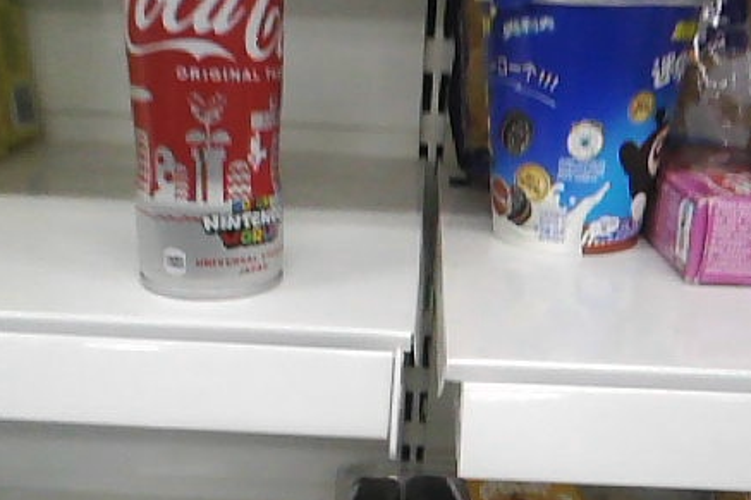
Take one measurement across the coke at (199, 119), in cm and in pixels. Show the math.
Real span ≈ 4.7 cm
Edge pixels: (134, 119), (279, 119)
Span in pixels = 279 - 134 = 145 px
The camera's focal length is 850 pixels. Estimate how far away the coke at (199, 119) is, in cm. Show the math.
Distance = focal length · real span / span in pixels = 850 · 4.7 / 145 = 27.6 cm
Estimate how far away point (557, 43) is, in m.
0.331
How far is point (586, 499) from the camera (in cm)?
57.0
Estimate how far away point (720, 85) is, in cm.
47.7
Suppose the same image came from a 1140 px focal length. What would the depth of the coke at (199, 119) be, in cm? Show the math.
Distance = focal length · real span / span in pixels = 1140 · 4.7 / 145 = 37.0 cm
